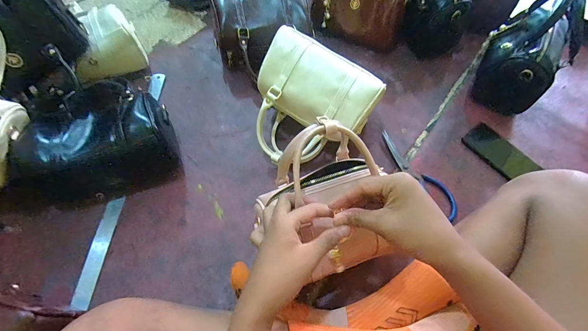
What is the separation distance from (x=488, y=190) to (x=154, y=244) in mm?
652

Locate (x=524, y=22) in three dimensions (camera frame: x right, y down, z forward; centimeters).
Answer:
(53.3, -33.0, 67.6)

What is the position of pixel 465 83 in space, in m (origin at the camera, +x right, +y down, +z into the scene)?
(0.430, -0.204, 0.739)

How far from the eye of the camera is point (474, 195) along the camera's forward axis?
599 mm

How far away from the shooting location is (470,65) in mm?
788

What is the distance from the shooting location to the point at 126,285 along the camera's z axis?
0.52 m

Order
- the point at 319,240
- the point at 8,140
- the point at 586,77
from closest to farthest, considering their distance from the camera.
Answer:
1. the point at 319,240
2. the point at 8,140
3. the point at 586,77

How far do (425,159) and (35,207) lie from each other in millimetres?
751

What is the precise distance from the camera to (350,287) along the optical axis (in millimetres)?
517

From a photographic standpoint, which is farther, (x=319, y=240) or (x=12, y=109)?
(x=12, y=109)

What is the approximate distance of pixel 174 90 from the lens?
0.74 m

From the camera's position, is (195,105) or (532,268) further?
(195,105)

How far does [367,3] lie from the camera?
2.435 ft

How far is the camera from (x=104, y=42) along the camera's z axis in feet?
2.17

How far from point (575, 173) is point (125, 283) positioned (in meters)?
0.71

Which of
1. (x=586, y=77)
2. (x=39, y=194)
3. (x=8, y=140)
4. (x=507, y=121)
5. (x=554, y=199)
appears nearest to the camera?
(x=554, y=199)

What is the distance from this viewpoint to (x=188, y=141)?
665 mm

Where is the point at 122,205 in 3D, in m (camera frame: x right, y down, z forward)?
(-0.321, 0.075, 0.592)

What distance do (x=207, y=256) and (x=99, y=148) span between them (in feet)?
0.87

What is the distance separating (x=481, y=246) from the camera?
0.43 metres

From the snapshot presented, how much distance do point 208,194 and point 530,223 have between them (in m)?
0.53

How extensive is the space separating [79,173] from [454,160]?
729 millimetres

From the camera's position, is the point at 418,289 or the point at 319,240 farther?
the point at 418,289
